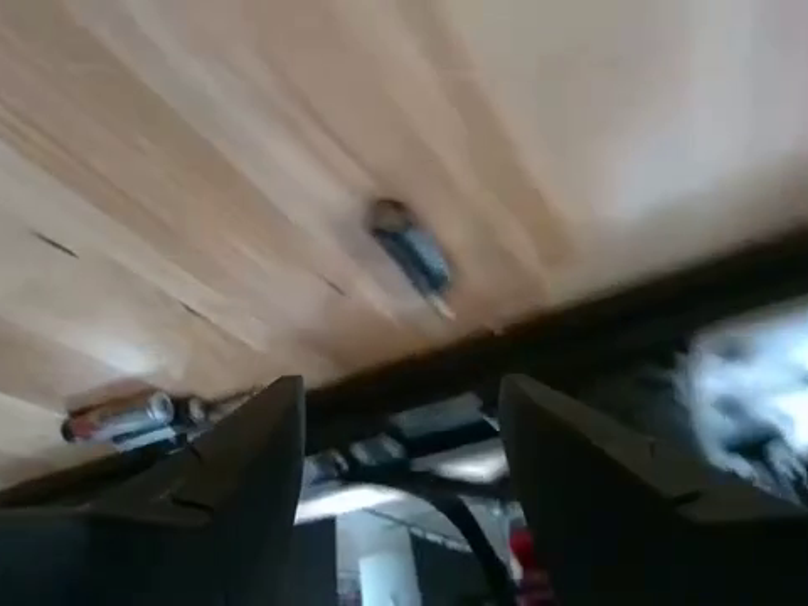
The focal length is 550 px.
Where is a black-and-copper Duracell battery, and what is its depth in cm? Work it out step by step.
Location: (409, 244)
Edge pixels: (401, 268), (435, 241)
Apparent size = sqrt((435 - 401)^2 + (268 - 241)^2) = 43 px
Physical size: about 1.2 cm
Distance = focal length * physical size / apparent size = 550 * 1.2 / 43 = 15.3 cm
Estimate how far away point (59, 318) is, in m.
0.164
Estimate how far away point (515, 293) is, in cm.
17.7
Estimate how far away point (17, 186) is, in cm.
12.1
